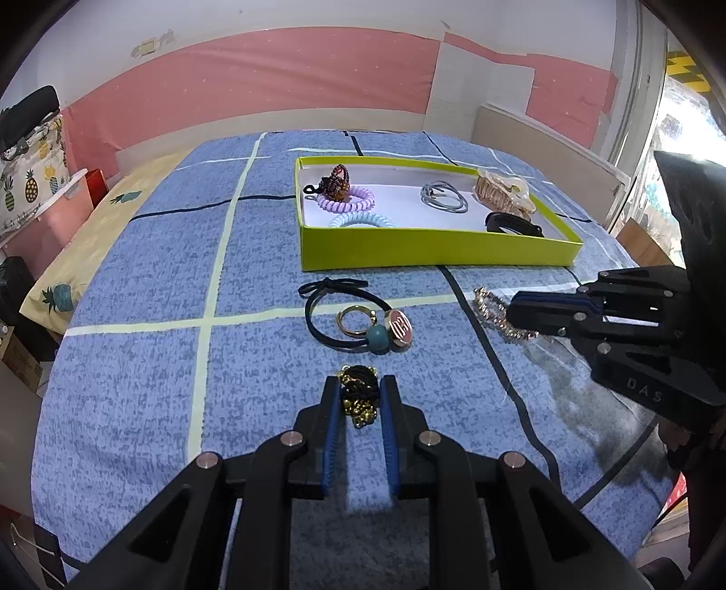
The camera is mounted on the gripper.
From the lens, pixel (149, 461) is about 8.7 cm away.
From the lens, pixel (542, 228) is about 26.9 cm away.
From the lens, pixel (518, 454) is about 6.5 cm away.
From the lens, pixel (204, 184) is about 27.4 cm away.
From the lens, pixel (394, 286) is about 18.0 cm away.
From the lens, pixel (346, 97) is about 107.1 cm away.
